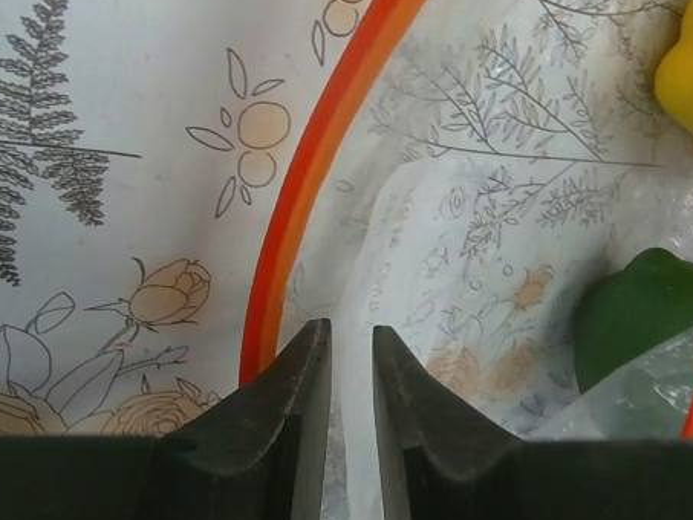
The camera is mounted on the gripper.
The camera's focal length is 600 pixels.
How far is the spot at pixel <302, 34> from me, looking through this camera (millimeters)?
129 millimeters or so.
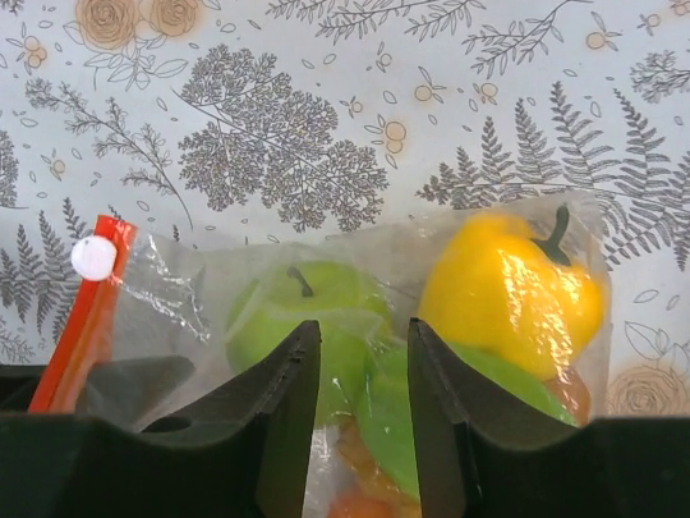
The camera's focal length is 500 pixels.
How far is the spot at pixel <341, 178> from me, looking through this camera (millimeters)?
275 millimeters or so.
